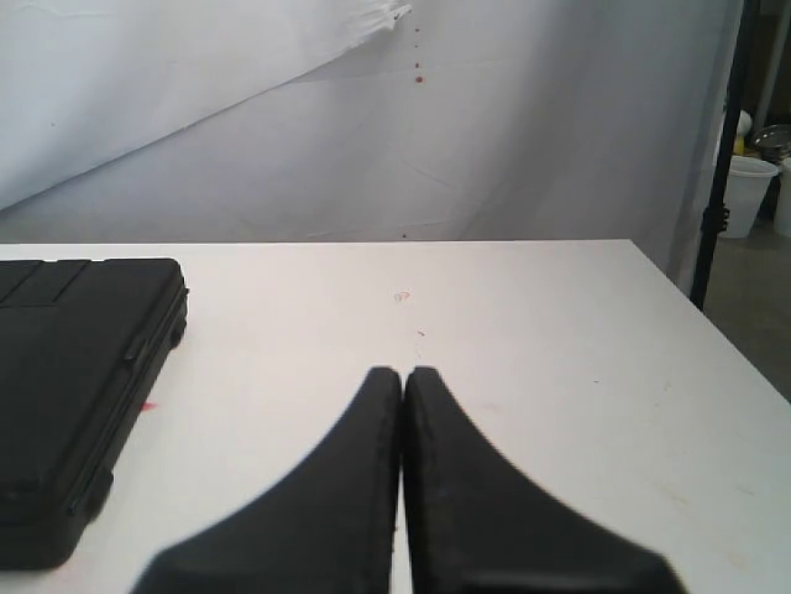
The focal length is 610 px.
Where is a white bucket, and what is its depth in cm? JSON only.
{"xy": [750, 176], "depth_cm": 257.4}
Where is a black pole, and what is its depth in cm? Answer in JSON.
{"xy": [714, 215], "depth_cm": 96.2}
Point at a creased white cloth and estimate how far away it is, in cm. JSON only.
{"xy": [103, 77], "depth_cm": 86.4}
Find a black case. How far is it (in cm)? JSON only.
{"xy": [89, 328], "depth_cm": 42.7}
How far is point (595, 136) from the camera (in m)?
0.969
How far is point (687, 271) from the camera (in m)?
1.058
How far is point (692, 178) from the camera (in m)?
1.014
